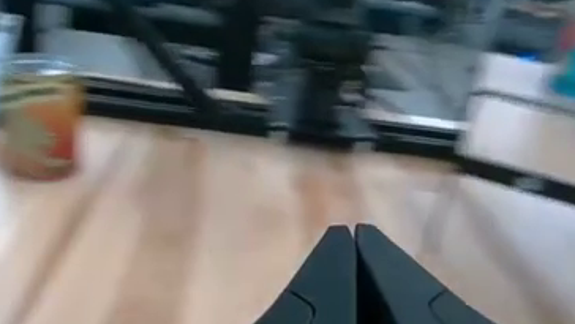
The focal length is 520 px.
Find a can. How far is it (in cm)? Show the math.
Position in the image: (41, 97)
Opposite edges: (41, 56), (41, 179)
Apparent size = 179 - 56 = 123 px
Actual size ~ 11.2 cm
Distance = focal length * actual size / apparent size = 520 * 11.2 / 123 = 47.3 cm
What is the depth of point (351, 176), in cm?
59.4
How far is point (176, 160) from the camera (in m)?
0.559
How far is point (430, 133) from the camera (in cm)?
72.1
